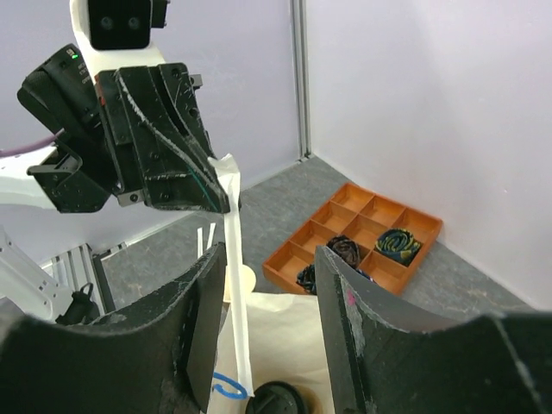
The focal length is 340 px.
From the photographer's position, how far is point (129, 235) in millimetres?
965

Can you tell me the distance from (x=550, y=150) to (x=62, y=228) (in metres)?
1.04

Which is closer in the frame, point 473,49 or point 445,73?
point 473,49

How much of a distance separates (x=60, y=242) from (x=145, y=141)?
0.81 metres

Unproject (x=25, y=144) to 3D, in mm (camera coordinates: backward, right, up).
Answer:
(-697, -521, 132)

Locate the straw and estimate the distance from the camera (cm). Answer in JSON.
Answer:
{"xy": [235, 293], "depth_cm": 23.5}

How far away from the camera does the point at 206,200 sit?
21.3 centimetres

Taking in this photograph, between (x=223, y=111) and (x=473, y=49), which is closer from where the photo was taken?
(x=473, y=49)

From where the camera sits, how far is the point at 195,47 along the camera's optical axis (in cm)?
79.0

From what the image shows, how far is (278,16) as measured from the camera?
857 mm

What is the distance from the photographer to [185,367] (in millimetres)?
80

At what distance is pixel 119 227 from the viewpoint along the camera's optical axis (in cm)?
94.4

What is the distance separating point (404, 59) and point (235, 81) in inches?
16.69

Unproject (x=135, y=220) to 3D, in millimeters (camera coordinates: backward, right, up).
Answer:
(-958, -395, -36)

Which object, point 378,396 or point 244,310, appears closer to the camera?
point 378,396

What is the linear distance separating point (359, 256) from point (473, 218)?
252 mm

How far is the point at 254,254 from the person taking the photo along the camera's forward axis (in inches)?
32.53

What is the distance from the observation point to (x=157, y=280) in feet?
2.61
